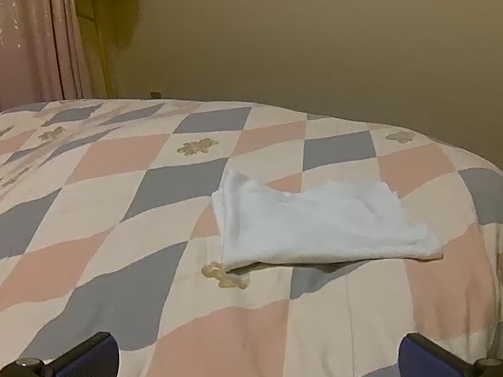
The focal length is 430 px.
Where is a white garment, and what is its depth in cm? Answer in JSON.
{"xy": [336, 222], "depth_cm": 50.0}
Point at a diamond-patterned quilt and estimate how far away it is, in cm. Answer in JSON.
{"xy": [49, 225], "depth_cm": 54.3}
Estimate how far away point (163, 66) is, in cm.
216.1
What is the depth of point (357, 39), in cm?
157.6
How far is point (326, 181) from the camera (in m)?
0.615
